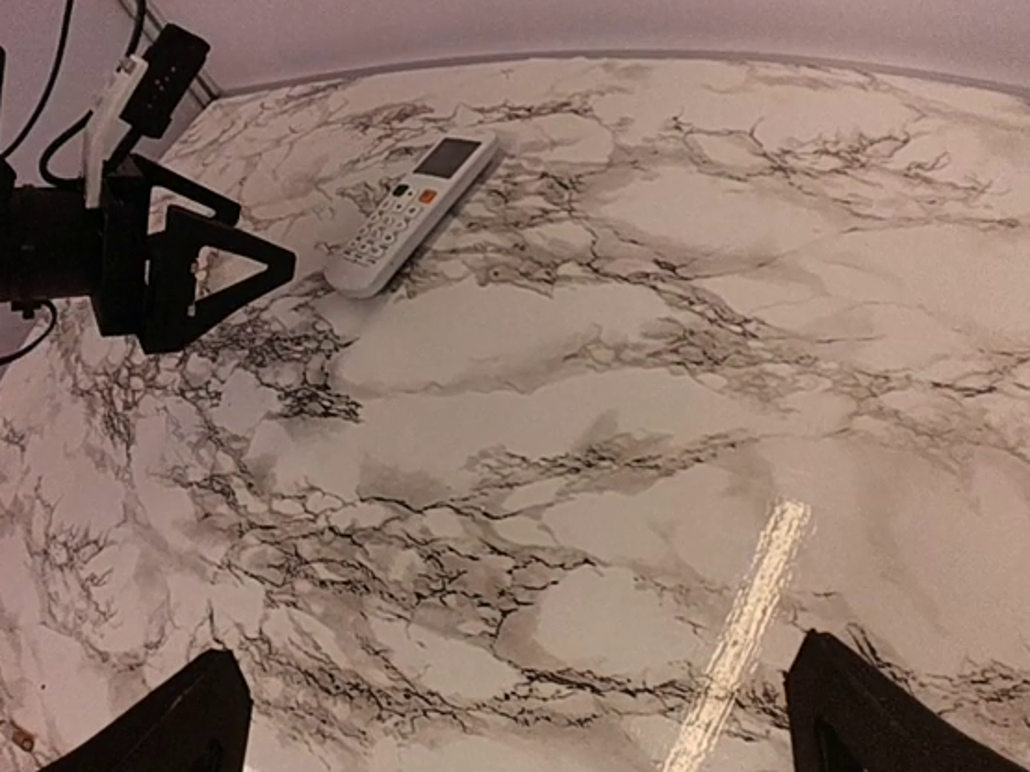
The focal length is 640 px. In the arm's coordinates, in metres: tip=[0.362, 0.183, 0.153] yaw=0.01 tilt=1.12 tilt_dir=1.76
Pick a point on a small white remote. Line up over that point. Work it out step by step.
Small white remote: pixel (362, 268)
Spot straight below the gripper: (653, 724)
Offset right in the image ≈ -0.138 m
Offset up in the image ≈ 0.252 m
Image right, in the arm's axes = (cos(yaw), sin(yaw)) = (cos(0.01), sin(0.01)) = (1.000, 0.010)
Image up, in the arm's axes = (-sin(yaw), cos(yaw)) = (-0.010, 1.000)
Move = offset right × image right + offset up × image up = -0.138 × (1.000, 0.010) + 0.252 × (-0.010, 1.000) = (-0.141, 0.251) m
Target = tip + move = (0.362, 0.183) + (-0.141, 0.251) = (0.221, 0.434) m
Distance to move = √((-0.141)² + 0.251²) = 0.288 m
Already lined up (within 0.02 m)? 0.288 ≥ 0.02, so no
